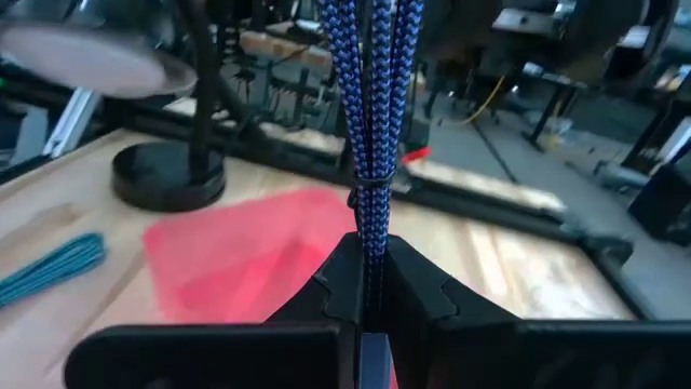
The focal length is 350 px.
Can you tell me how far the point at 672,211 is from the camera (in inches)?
100.62

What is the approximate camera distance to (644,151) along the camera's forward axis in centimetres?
329.9

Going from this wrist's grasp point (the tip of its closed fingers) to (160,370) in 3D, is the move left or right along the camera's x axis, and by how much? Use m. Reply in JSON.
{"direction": "left", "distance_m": 0.029}

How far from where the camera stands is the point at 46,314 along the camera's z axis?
258 mm

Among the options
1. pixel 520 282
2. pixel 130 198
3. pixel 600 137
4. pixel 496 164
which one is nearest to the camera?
pixel 130 198

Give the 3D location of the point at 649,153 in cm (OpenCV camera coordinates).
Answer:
(288.6, -37.1, 327.8)

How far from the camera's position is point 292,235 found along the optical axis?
0.39 m

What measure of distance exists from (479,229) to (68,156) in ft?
1.82

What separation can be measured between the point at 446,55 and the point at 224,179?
0.32 metres

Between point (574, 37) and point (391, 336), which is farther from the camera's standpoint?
point (574, 37)

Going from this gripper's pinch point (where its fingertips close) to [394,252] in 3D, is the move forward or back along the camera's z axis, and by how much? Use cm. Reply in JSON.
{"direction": "back", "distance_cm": 1.8}

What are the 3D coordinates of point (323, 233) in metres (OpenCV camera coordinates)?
(-0.021, 0.044, 0.389)

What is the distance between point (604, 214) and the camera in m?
2.78

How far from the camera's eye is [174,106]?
0.58 meters

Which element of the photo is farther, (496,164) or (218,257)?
(496,164)

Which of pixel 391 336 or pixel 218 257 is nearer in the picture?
pixel 391 336

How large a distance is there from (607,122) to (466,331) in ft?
15.46

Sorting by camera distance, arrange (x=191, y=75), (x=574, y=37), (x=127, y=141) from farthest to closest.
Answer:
(x=127, y=141) > (x=191, y=75) > (x=574, y=37)

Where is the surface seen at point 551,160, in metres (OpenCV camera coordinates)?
(2.196, -0.348, 3.685)

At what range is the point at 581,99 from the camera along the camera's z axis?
387.1cm

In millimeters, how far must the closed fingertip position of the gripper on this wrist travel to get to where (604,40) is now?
167

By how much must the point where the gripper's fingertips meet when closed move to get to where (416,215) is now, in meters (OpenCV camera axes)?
(0.095, 0.013, 0.396)

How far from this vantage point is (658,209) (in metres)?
2.66

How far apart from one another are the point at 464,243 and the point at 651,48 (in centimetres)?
30.4

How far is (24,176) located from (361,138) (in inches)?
18.14

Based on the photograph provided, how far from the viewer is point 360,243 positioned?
0.10 meters

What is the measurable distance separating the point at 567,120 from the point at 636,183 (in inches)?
45.03
